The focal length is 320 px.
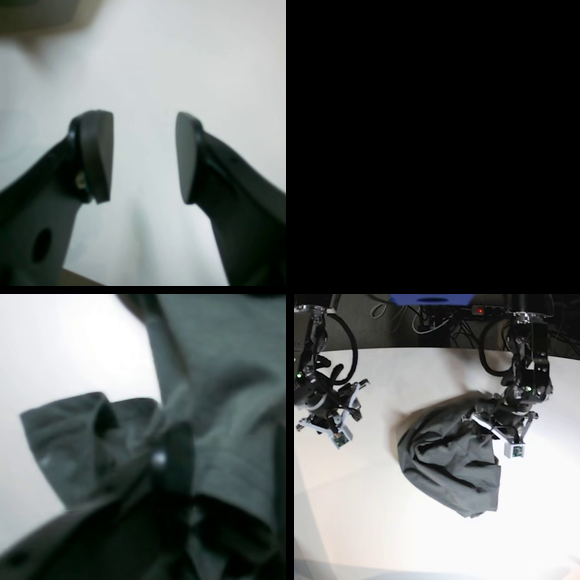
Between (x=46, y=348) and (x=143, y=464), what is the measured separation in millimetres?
102

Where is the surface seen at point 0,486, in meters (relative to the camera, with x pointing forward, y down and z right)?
(0.164, 0.023, -0.060)

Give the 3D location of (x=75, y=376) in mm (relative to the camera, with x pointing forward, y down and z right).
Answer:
(171, -28, -30)

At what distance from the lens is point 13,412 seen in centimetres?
17.0

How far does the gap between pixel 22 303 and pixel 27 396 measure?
0.045 meters

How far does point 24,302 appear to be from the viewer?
179mm

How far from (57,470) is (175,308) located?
0.279 ft

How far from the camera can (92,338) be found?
174 millimetres

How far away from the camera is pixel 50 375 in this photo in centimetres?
17.2

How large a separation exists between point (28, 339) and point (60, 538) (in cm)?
13.0

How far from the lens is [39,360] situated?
174 millimetres

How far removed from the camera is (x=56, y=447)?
0.143m

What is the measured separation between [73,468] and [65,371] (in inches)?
2.15

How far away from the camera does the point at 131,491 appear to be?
3.40 inches

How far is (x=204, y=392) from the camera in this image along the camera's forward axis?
0.127 metres

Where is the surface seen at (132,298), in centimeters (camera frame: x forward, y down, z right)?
(17.7, -7.0, -0.3)

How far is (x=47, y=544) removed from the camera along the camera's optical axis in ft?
0.222

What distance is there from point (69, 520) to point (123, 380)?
0.344ft
